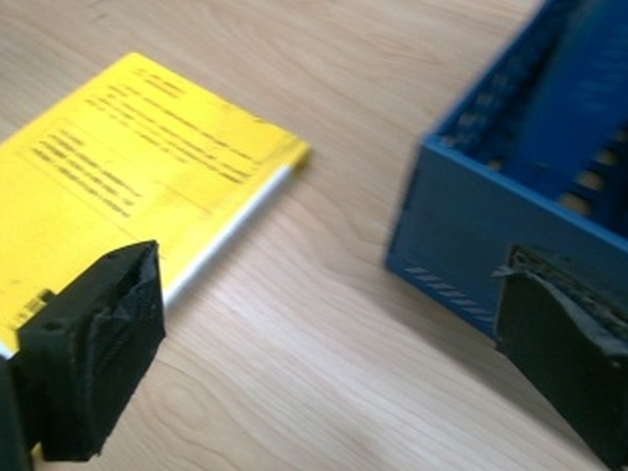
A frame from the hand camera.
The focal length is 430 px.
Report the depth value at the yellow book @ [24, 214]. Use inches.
8.3
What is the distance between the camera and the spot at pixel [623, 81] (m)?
0.151
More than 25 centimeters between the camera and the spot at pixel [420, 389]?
No
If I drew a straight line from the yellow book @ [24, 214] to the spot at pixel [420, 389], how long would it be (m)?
0.212
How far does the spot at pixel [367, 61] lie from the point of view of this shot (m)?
0.311
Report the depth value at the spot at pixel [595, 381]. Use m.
0.069
